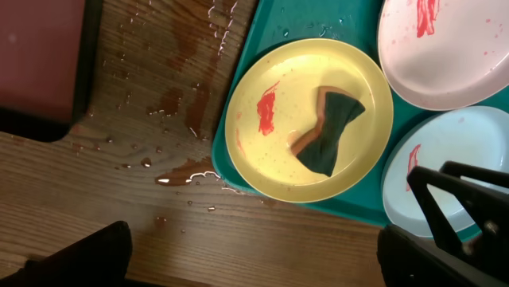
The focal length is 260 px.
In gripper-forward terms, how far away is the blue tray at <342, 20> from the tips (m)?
0.222 meters more.
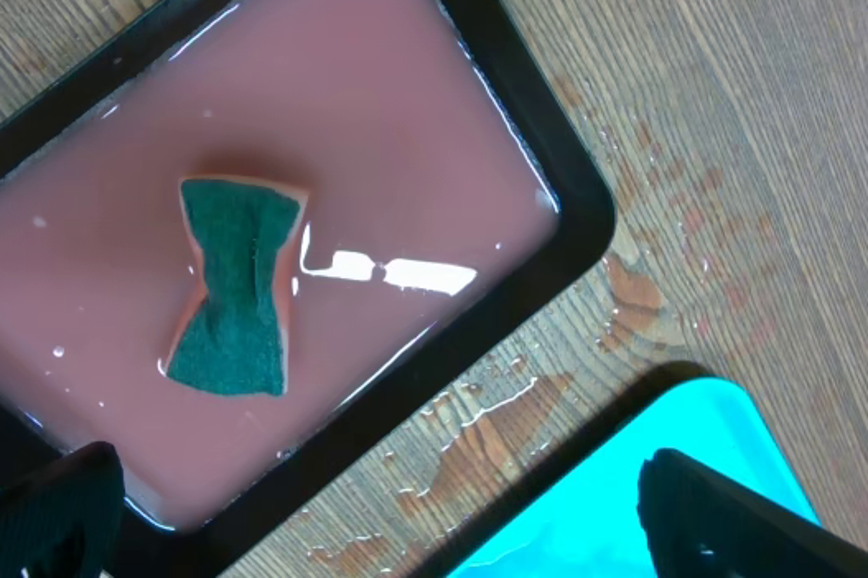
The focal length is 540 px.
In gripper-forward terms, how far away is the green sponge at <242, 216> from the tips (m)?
0.130 meters more.
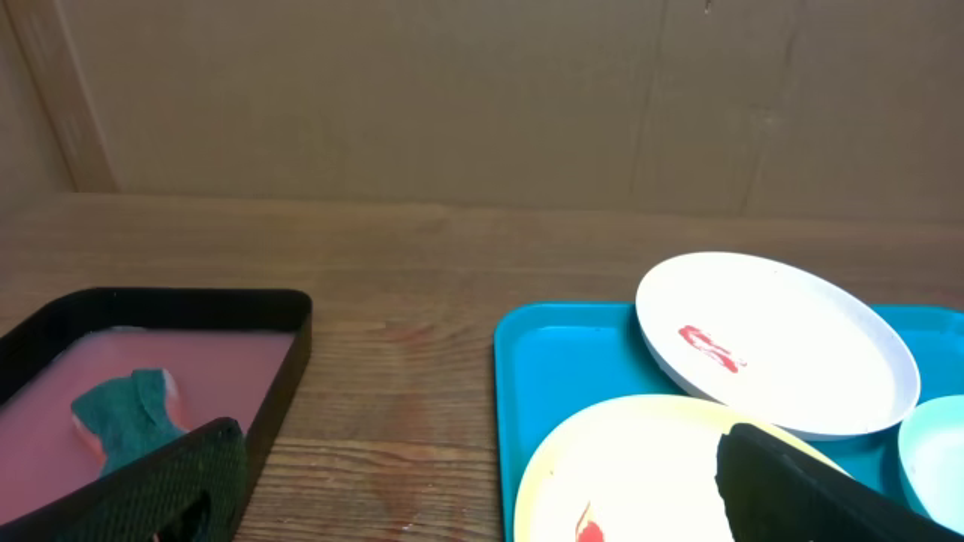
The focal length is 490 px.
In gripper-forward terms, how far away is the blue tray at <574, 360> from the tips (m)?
0.225 meters more.
